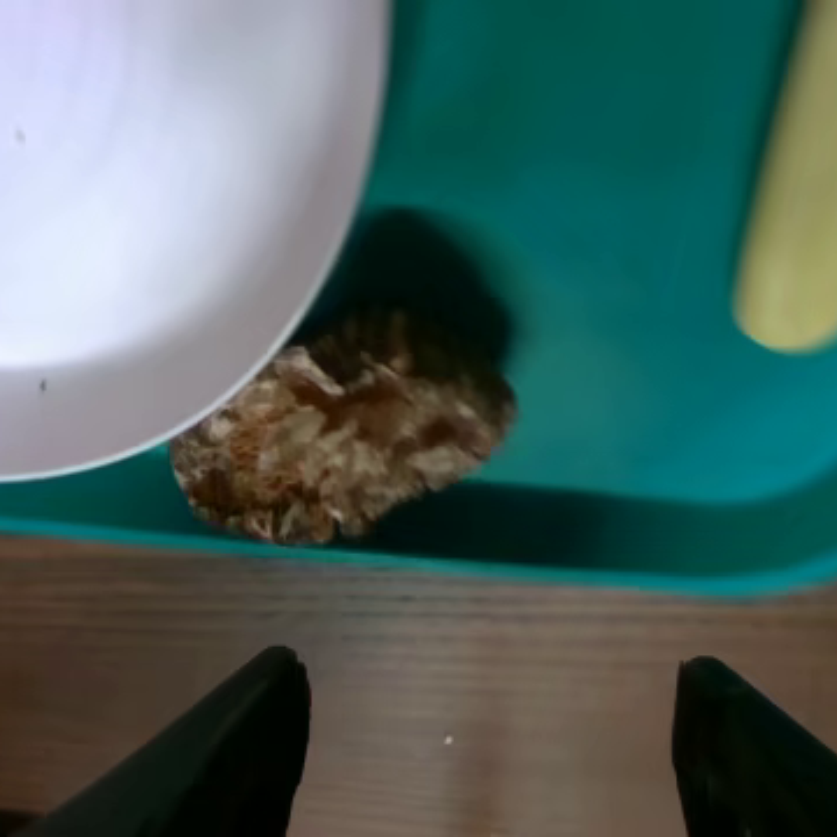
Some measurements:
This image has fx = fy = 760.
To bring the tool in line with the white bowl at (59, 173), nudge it left.
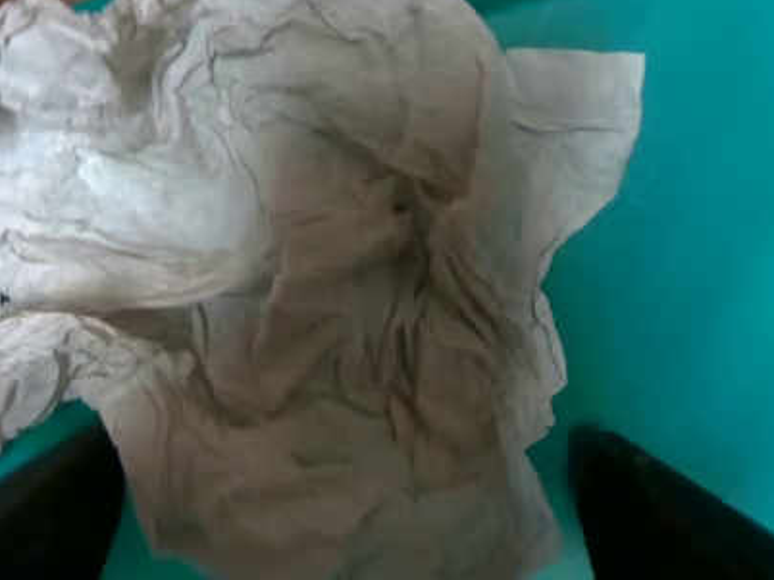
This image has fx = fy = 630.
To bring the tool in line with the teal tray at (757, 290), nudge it right.
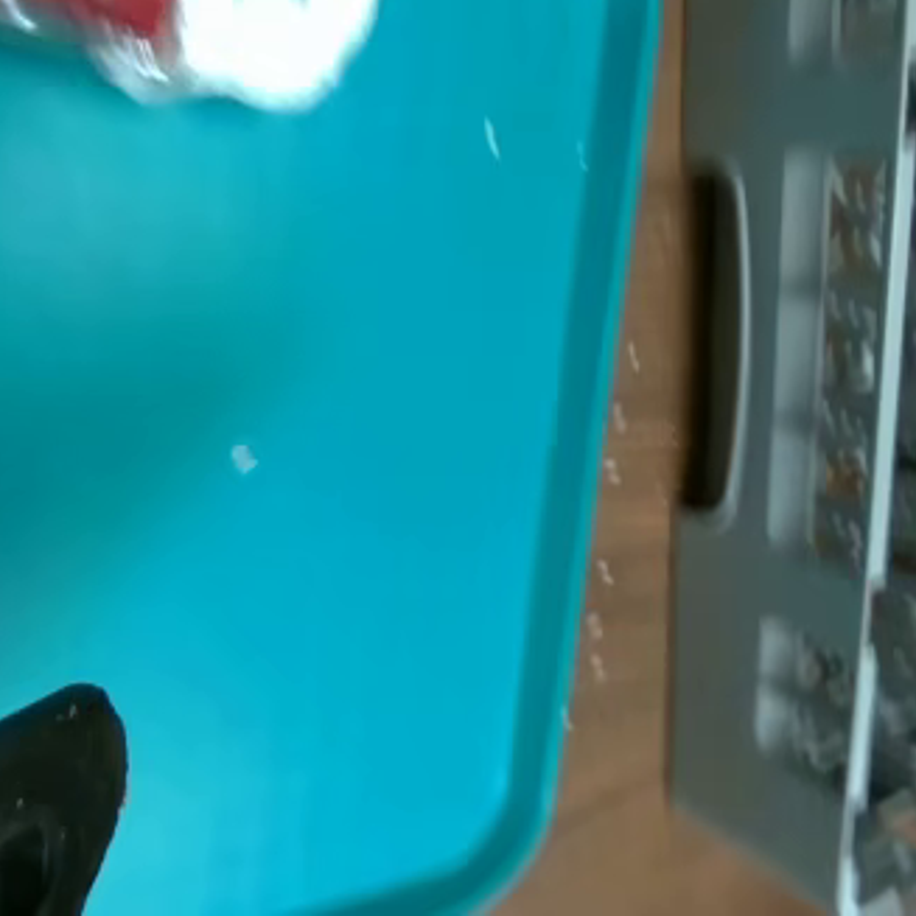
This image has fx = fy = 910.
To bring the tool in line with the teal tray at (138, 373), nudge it left.
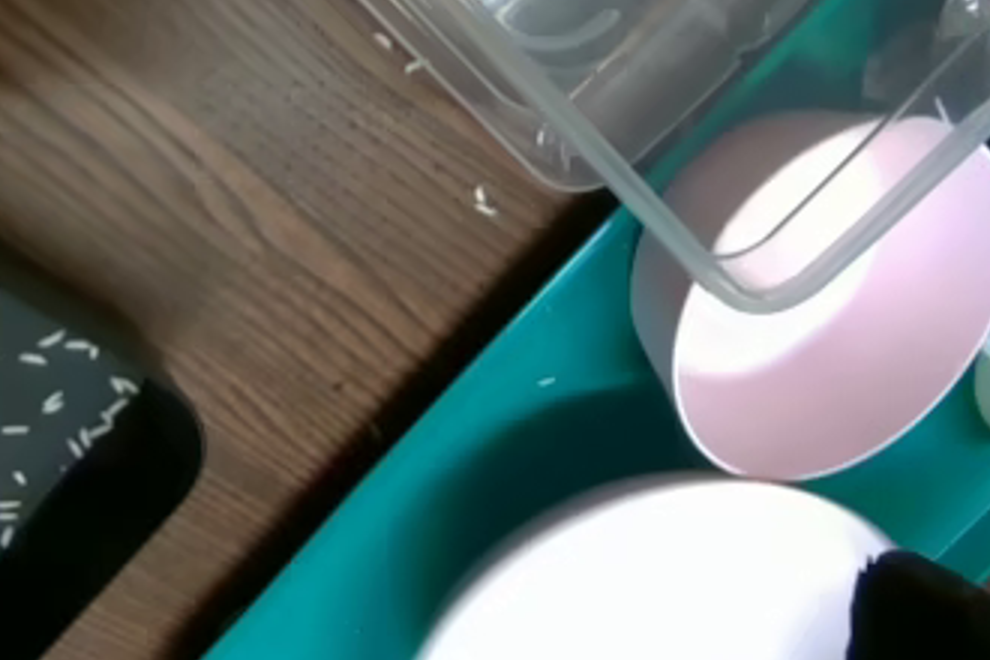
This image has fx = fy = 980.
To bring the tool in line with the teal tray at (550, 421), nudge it right.
